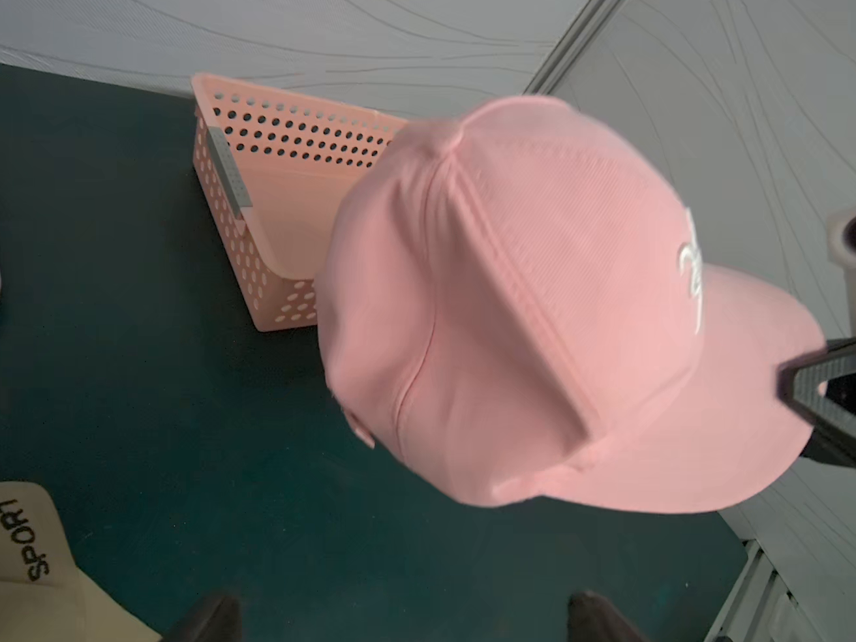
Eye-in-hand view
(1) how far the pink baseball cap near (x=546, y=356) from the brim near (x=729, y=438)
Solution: approx 11.8 cm
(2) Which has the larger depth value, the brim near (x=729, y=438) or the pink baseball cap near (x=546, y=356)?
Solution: The farther one is the brim.
